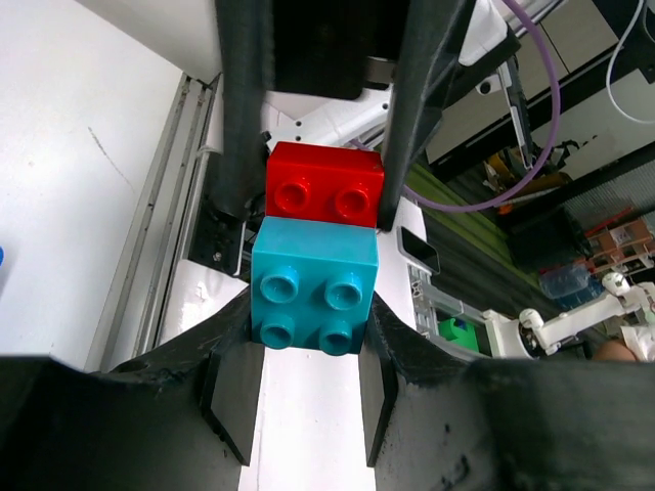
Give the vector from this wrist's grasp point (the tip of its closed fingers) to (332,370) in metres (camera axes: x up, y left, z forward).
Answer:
(-0.173, -0.013, 0.476)

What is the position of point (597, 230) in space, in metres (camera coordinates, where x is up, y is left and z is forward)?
(0.191, -2.804, 4.139)

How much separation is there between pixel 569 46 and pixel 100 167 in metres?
3.505

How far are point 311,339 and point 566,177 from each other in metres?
4.702

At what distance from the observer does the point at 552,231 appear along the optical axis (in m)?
4.073

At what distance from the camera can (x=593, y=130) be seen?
11.584 feet

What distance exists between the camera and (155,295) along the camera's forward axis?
19.25 inches

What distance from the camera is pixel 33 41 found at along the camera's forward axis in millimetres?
509

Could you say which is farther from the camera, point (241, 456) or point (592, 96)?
point (592, 96)

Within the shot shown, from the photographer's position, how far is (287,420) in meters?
0.532

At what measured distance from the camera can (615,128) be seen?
3442 millimetres

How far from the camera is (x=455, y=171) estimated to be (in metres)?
3.669

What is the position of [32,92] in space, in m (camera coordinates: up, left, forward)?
(0.189, 0.357, 0.480)

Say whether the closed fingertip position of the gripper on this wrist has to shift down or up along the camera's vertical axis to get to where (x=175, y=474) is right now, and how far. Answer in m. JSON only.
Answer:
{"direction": "down", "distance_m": 0.020}

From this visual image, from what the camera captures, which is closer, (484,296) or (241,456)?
(241,456)

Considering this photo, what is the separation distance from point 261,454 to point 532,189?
4.491 m

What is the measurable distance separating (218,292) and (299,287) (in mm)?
457

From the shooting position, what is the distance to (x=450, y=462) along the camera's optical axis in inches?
1.75

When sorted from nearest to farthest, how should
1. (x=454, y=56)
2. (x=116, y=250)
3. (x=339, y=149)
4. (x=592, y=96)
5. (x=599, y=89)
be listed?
(x=339, y=149)
(x=454, y=56)
(x=116, y=250)
(x=599, y=89)
(x=592, y=96)

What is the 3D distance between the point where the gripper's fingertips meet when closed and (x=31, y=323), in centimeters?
36.9

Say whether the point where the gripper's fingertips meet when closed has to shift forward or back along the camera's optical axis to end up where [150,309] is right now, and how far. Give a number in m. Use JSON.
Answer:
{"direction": "forward", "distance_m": 0.328}

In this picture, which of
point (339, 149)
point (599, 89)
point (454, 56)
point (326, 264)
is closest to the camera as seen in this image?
point (326, 264)

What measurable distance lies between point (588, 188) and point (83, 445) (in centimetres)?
460.8

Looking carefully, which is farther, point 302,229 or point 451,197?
point 451,197

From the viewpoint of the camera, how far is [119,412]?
48 mm

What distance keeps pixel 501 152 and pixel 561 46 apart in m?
1.360

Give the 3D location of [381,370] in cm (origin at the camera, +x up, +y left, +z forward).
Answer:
(-2.3, -1.0, 7.5)
